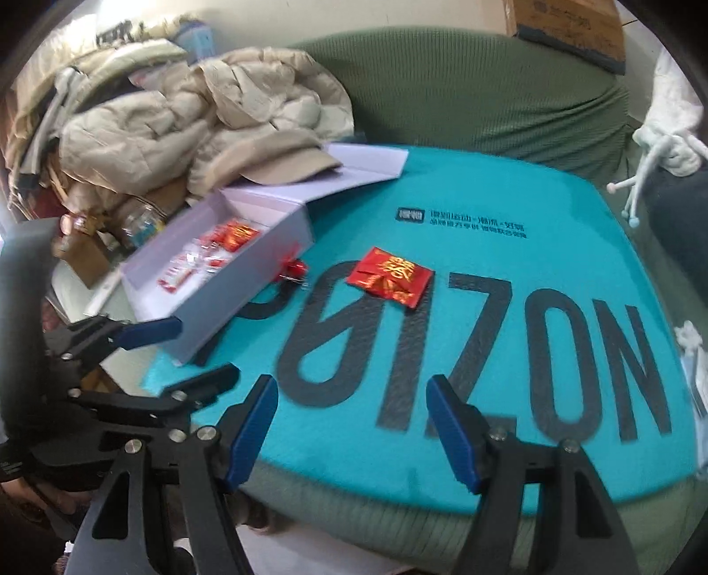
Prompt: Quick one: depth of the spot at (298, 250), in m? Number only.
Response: 0.32

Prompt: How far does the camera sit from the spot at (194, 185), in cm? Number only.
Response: 50

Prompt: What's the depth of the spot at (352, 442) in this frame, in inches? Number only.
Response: 7

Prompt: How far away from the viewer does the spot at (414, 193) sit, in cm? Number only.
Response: 40

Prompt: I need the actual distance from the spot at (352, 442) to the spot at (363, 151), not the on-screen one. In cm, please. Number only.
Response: 49

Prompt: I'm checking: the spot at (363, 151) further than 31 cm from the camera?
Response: yes

